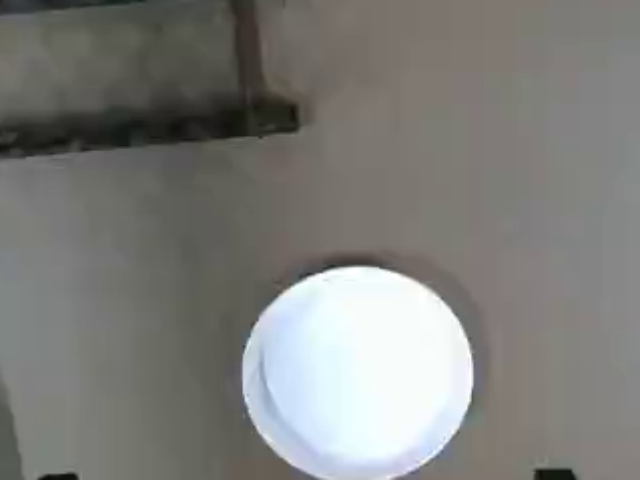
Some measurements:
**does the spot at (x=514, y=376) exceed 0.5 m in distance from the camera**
yes

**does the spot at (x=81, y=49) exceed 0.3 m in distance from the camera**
yes

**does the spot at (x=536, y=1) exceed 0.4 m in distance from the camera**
yes

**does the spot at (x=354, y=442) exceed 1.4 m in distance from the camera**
no

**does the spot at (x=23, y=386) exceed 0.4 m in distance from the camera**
yes

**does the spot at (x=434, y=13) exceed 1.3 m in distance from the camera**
no

